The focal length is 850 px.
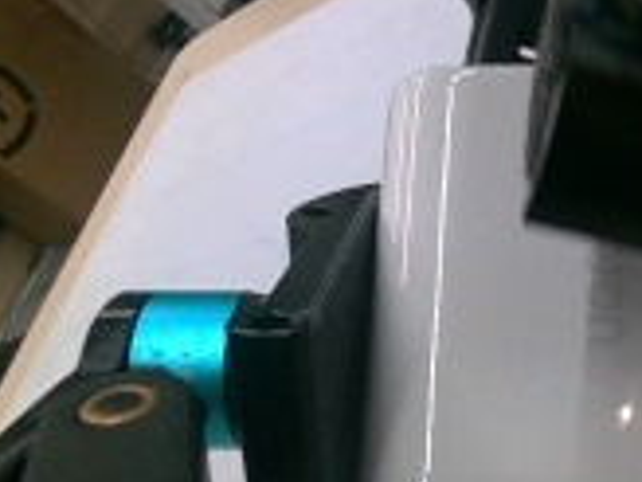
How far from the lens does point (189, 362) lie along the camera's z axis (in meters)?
0.08

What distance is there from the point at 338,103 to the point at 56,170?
2366 millimetres

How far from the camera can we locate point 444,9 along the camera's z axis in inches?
16.56

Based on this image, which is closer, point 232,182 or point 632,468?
point 632,468

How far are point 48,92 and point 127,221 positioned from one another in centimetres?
231.7

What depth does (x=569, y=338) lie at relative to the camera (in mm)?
76

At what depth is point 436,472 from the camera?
7.3cm

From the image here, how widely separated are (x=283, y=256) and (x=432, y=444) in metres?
0.31

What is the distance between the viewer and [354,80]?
444mm

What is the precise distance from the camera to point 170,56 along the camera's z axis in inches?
119.42

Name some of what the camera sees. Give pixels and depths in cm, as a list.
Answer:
- glossy white plastic wall charger [604, 342]: 7.6 cm

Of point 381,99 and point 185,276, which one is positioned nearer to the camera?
point 381,99

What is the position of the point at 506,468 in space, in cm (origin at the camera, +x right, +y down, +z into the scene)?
(1.6, 2.0, 7.2)

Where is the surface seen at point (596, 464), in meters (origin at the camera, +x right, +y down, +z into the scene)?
(0.024, 0.019, 0.070)

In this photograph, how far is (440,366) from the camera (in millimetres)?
78

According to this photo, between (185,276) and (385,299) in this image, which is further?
(185,276)

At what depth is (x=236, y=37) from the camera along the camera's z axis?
24.42 inches

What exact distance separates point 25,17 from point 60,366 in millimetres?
2460
